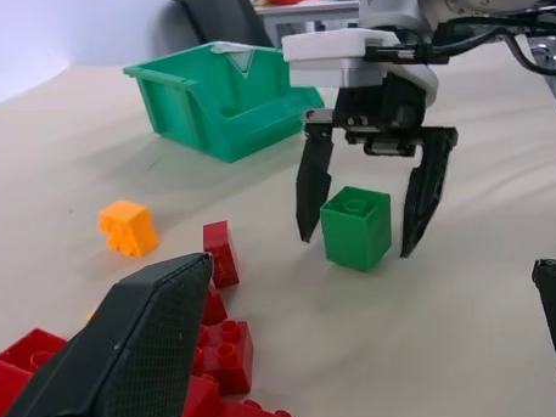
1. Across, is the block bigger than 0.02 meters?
Yes.
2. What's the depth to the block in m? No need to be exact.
0.29 meters.
